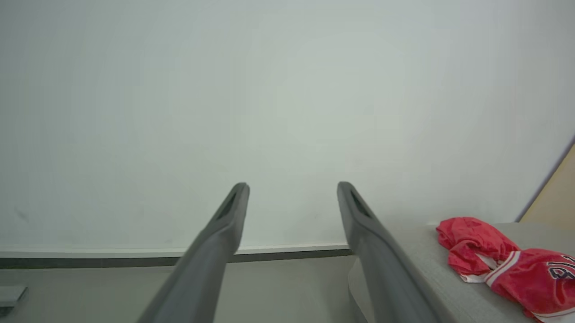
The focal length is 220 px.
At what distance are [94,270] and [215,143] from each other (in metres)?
0.53

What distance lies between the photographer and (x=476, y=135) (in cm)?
85.6

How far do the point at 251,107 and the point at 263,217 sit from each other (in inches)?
14.04

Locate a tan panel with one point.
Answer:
[557,193]

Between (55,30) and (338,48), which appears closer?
(55,30)

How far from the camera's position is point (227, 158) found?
0.60 meters

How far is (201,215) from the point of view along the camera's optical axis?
651 millimetres

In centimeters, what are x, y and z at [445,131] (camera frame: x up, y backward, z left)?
(14.9, -79.7, -58.8)

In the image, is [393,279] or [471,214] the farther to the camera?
[471,214]

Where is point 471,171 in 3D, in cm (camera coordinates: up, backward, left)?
(0.2, -95.1, -82.2)

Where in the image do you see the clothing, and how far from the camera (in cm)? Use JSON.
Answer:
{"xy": [476, 245], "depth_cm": 44.5}

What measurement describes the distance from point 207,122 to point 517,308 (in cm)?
76.2

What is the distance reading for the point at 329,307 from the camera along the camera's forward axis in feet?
2.31

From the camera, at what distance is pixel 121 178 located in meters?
0.54

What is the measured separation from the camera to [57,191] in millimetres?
502

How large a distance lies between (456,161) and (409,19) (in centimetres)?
61.1

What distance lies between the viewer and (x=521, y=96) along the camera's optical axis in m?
0.84

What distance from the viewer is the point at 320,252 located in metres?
0.88

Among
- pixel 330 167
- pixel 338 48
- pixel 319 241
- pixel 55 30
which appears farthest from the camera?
pixel 319 241

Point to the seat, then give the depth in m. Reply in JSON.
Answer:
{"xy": [418, 250], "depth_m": 0.523}
